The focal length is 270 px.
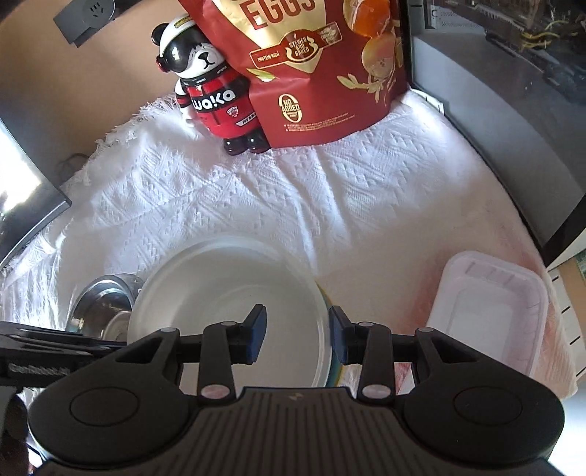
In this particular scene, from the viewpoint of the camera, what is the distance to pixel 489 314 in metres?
0.209

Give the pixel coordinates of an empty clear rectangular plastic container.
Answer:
(491,311)

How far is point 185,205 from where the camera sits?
1.267ft

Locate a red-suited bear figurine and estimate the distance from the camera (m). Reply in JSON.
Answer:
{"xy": [216, 99], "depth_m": 0.299}

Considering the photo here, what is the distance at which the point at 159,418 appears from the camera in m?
0.044

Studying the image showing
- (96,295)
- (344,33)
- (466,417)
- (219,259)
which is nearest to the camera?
(466,417)

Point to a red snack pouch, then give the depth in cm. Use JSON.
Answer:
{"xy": [319, 73], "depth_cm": 27.1}

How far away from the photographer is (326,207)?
1.056ft

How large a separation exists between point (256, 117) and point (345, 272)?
241mm

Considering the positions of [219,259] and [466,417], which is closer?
[466,417]

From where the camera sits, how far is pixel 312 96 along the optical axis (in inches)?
11.74

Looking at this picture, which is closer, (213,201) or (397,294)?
(397,294)

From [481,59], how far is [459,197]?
0.624 feet

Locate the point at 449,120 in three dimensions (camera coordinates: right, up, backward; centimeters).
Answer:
(20.6, 17.1, -29.9)

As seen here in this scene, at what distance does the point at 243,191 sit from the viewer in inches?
14.44

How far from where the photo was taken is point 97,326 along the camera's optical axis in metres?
0.302

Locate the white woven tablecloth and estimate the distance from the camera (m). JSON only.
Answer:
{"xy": [256, 190], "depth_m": 0.361}

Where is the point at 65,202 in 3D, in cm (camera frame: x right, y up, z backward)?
(-42.1, 8.0, -35.7)

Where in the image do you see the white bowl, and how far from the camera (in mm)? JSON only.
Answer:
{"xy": [227, 293], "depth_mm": 166}

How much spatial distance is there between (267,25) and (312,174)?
0.199 meters

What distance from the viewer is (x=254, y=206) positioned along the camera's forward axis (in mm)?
351

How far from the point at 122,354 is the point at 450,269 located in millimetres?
241
